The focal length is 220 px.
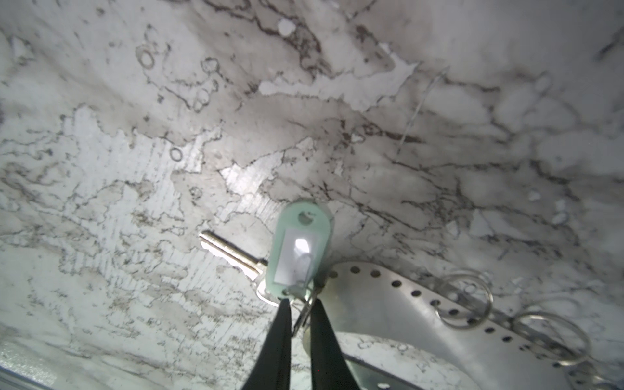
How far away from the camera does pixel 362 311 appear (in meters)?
0.105

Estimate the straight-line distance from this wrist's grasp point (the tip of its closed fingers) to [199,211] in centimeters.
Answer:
6.0

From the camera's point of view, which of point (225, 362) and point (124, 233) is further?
point (225, 362)

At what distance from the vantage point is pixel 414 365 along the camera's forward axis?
0.120 meters

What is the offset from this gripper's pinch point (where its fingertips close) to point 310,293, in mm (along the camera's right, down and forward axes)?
(5, -3, 9)

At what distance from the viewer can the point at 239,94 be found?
0.074 meters

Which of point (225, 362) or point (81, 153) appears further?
point (225, 362)

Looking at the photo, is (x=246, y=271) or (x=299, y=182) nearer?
(x=299, y=182)

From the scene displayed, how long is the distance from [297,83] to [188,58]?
0.119 ft

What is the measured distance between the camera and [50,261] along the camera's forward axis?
0.119 meters

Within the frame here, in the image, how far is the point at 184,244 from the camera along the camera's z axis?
0.103m

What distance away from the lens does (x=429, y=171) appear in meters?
0.077

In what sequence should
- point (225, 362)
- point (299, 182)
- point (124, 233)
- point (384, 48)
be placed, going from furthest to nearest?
point (225, 362) > point (124, 233) > point (299, 182) > point (384, 48)

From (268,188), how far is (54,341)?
202mm

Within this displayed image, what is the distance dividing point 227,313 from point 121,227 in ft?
0.219

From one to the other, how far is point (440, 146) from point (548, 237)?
0.056 meters

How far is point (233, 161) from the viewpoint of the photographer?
0.274 feet

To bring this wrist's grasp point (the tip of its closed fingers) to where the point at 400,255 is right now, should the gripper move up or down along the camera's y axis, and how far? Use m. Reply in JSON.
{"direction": "up", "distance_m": 0.023}

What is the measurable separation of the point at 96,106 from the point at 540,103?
14.9 cm

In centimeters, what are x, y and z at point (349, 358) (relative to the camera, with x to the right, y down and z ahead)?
(2.7, 9.1, 12.4)

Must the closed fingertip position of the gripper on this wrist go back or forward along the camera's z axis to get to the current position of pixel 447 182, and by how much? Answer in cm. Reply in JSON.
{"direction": "back", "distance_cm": 1.7}

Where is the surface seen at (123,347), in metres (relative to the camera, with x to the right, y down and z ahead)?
(-0.120, 0.101, 0.146)

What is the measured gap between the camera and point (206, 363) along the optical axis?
0.467 ft

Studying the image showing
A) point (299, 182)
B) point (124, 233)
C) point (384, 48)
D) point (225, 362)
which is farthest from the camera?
point (225, 362)

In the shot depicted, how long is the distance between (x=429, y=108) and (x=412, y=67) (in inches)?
0.51

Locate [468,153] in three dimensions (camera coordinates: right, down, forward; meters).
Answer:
(0.056, -0.011, 0.073)

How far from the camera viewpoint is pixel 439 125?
2.78 inches
